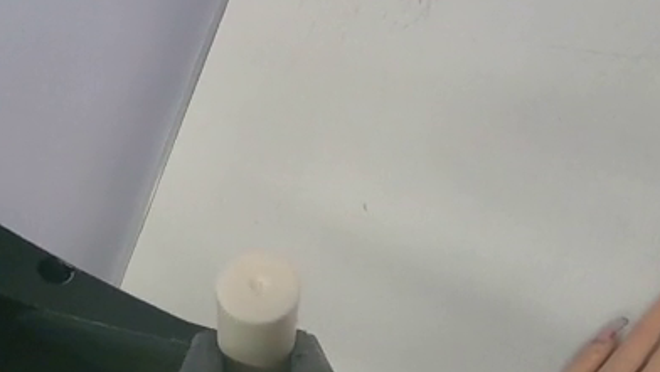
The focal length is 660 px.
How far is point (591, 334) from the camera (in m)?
0.474
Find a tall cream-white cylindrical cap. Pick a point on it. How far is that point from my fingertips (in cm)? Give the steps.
Where the fingertips would meet: pixel (260, 347), depth ≈ 14.9 cm
Tall cream-white cylindrical cap: pixel (258, 290), depth ≈ 11.7 cm
Forward = object depth − fingertip depth = 11.7 − 14.9 = -3.2 cm
Right of the fingertips ≈ 0.0 cm
Down from the fingertips ≈ -1.4 cm
Distance = √(forward² + right² + down²) = √((-3.2)² + 0.0² + (-1.4)²) = 3.5 cm
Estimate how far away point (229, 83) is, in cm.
75.7
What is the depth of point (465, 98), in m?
0.568
